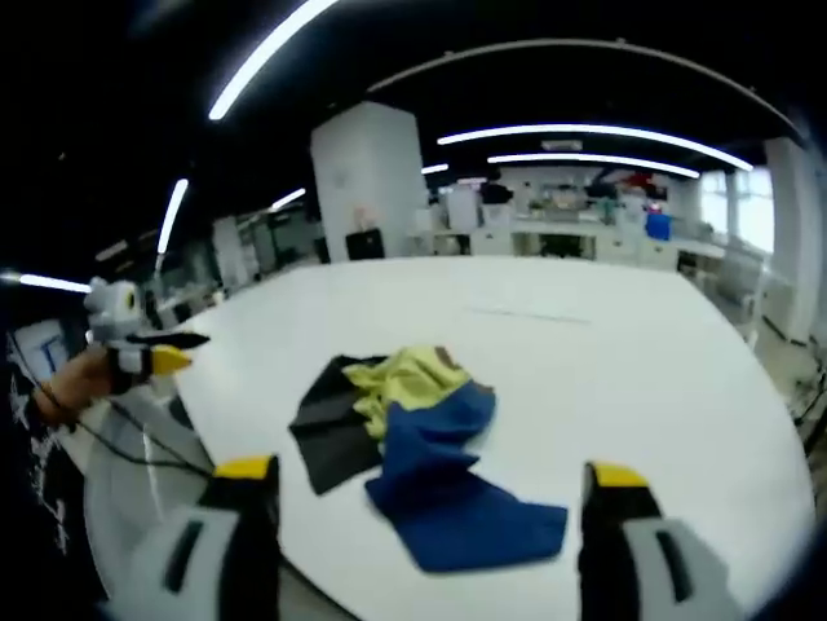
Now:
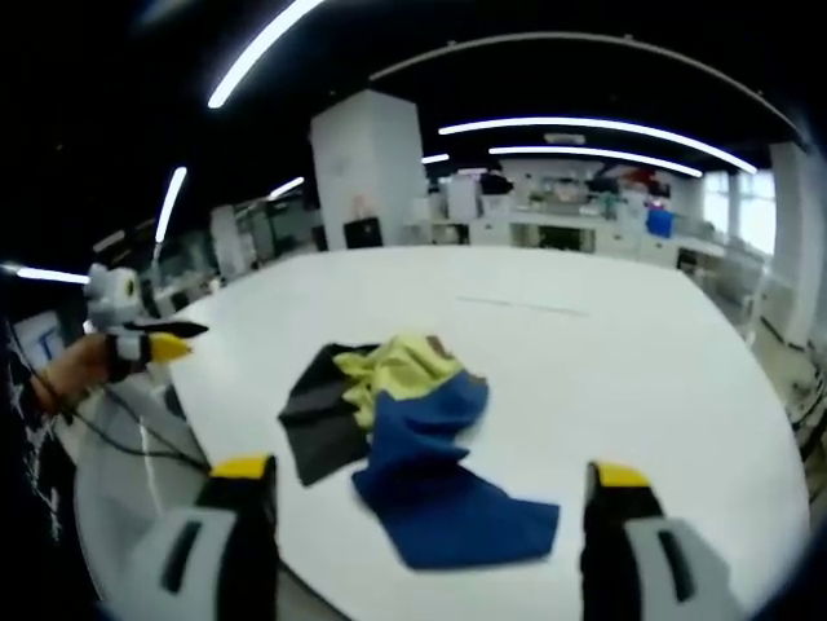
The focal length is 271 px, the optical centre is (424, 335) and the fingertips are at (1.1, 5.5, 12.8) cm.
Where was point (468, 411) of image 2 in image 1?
[475, 419]
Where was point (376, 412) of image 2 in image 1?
[388, 422]
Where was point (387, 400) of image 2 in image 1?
[398, 410]
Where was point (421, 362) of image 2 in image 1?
[430, 373]
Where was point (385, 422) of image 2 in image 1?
[397, 431]
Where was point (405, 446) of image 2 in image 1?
[416, 455]
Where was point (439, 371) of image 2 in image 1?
[448, 382]
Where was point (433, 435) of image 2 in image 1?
[443, 443]
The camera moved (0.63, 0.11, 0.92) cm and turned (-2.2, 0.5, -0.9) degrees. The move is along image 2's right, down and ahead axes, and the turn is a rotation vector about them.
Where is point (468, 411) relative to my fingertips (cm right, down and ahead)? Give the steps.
Match in image 1: (475, 419)
Lens distortion: small
With the camera's turn undone = (475, 419) rotated by (2.2, -0.5, 0.9) degrees = (471, 408)
Disparity in x = 471 - 468 = 3 px, too small to triangulate
Depth ≈ 28.6 cm
Right of the camera ≈ 4.7 cm
Down from the camera ≈ 8.2 cm
From the fingertips = (right, down, depth) - fingertips = (4.7, 8.2, 28.6) - (1.1, 5.5, 12.8) = (3.6, 2.7, 15.8) cm
If I closed now, would that point be between the fingertips? no
